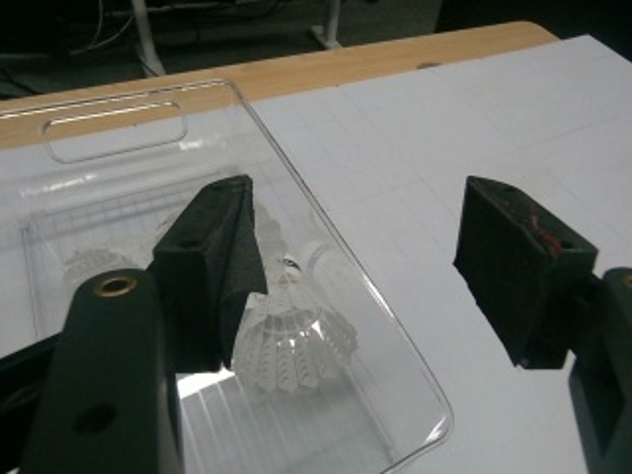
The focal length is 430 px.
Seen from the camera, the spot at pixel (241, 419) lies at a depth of 22.7cm.
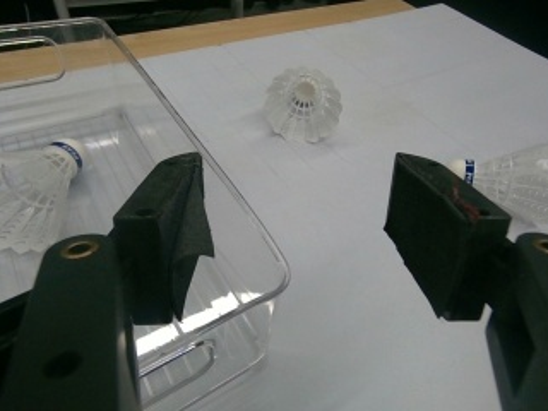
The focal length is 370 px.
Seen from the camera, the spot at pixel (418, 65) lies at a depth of 44.7cm.
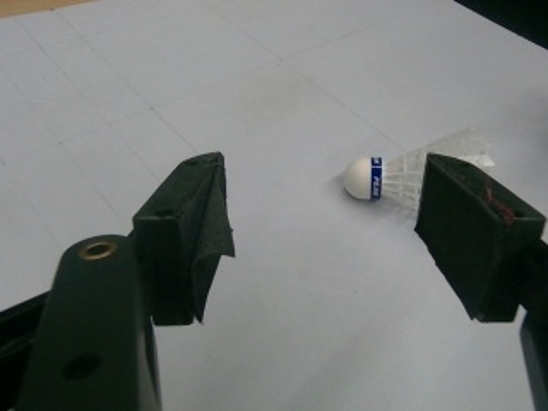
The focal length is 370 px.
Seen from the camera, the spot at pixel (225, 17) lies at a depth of 34.8cm.
